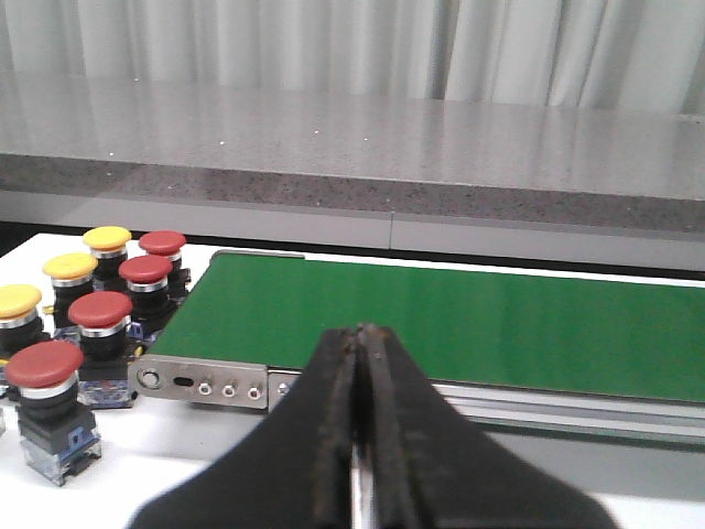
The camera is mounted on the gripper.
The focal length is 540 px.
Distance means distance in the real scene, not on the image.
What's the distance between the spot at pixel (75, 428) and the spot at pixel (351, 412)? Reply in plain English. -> Straight-line distance, the spot at pixel (75, 428) to the spot at pixel (351, 412): 283 mm.
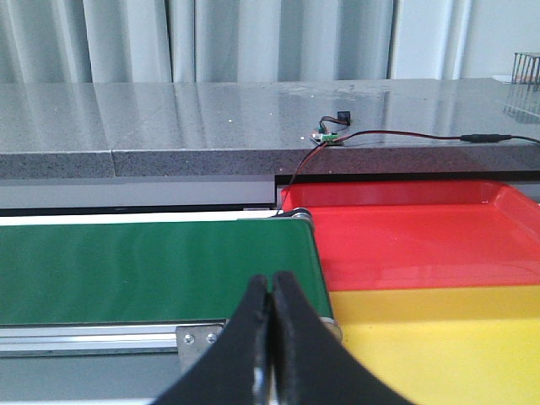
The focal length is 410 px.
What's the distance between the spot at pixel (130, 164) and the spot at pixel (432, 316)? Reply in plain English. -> Straight-line distance, the spot at pixel (130, 164) to the spot at pixel (432, 316): 415 mm.
